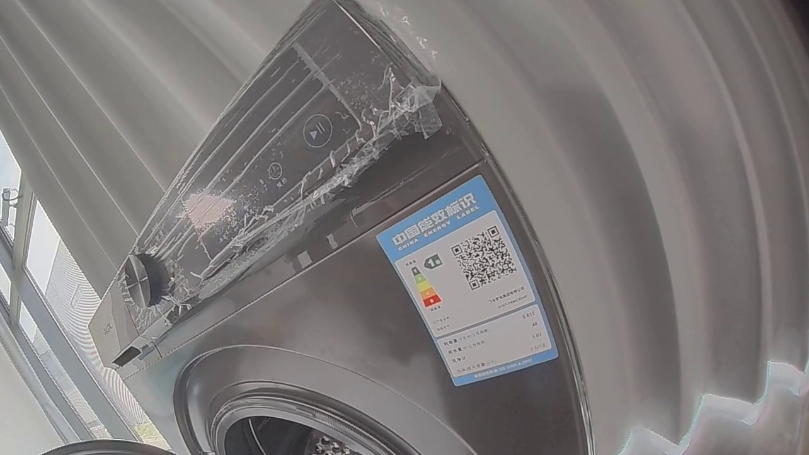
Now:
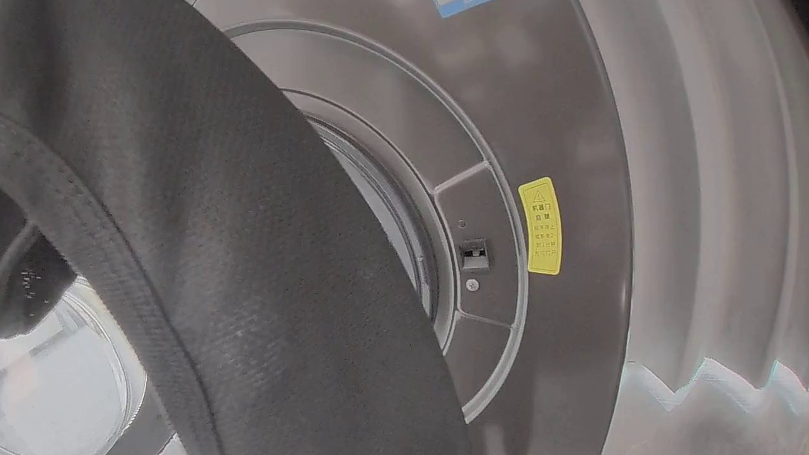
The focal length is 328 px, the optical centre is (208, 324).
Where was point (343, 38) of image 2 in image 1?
[369, 378]
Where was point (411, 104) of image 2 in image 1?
[423, 426]
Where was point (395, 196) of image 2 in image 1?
out of view
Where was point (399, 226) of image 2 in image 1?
out of view
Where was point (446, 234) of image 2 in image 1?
out of view
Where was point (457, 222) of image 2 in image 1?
out of view
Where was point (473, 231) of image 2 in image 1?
out of view
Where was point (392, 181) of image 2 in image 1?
out of view
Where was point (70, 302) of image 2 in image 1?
out of view
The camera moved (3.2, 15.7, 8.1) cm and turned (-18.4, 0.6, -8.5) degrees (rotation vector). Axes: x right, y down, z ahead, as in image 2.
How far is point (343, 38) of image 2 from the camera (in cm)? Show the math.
Same point in image 1: (369, 378)
Lens distortion: too large to triangulate
Depth ~ 15.0 cm
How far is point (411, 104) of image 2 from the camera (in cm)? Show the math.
Same point in image 1: (423, 426)
Lens distortion: too large to triangulate
Depth ~ 15.0 cm
